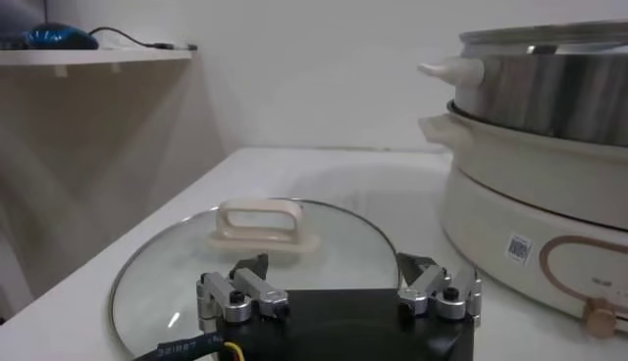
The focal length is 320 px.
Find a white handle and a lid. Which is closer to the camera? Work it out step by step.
White handle: at (456, 71), depth ≈ 28.5 cm
Lid: at (330, 251), depth ≈ 35.8 cm
Comparison: 28.5 < 35.8
Answer: white handle
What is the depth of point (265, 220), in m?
0.359
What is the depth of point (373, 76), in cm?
65.3
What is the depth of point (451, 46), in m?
0.609
